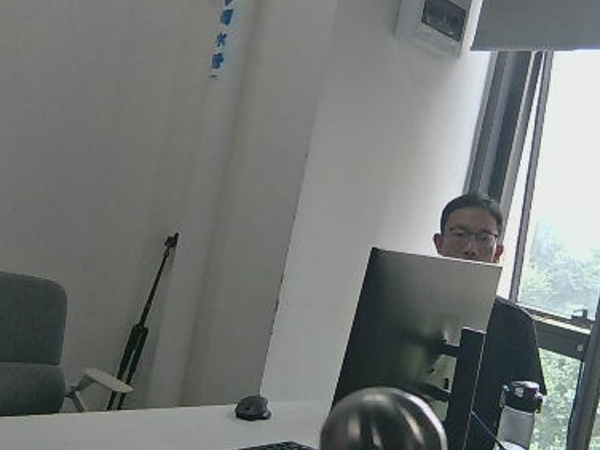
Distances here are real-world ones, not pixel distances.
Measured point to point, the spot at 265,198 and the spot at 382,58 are 0.66 m apart.
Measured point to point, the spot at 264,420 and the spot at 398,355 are 0.54 m apart.
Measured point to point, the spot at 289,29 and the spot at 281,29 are 0.04 m apart.
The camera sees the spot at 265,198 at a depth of 2.57 m.
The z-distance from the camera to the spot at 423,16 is 2.70 m.
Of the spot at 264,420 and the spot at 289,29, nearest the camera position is the spot at 264,420.
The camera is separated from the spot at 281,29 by 2.60 m.
